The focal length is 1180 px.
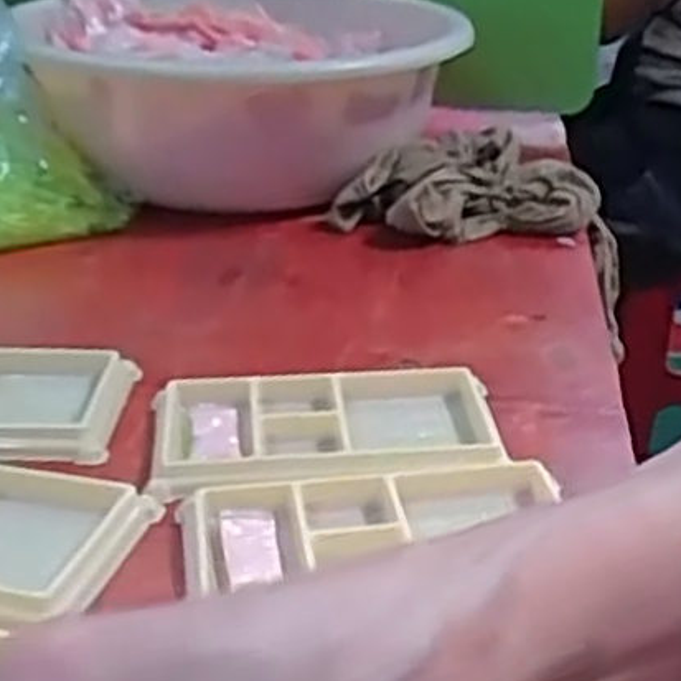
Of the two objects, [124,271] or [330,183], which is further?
[330,183]

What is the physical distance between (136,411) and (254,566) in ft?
0.365

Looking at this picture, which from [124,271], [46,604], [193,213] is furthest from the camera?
[193,213]

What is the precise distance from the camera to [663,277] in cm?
130.3

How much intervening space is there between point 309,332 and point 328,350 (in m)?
0.016

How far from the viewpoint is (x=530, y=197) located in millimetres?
702

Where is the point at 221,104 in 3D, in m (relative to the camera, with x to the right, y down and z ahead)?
(-0.063, -0.125, 0.651)

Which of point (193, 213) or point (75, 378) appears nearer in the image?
point (75, 378)

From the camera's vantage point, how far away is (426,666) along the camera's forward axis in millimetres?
193

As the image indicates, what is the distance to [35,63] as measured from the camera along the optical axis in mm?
637

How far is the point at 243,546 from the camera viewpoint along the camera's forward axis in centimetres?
40.4

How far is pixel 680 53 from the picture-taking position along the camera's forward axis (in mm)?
1284

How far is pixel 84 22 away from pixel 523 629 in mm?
652

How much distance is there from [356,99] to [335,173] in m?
0.055

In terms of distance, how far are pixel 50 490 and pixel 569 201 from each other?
0.380 metres

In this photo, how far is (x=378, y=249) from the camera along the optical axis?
0.663 m

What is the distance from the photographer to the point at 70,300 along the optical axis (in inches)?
23.70

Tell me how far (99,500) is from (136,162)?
0.300 metres

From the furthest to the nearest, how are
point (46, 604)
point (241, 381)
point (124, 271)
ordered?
point (124, 271)
point (241, 381)
point (46, 604)

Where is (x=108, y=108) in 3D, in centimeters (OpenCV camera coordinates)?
(-12.2, -12.2, 64.8)

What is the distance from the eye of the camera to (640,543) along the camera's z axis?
0.779 feet

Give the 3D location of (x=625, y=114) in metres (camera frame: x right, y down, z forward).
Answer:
(0.312, -0.246, 1.303)

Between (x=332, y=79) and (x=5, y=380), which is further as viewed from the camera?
(x=332, y=79)
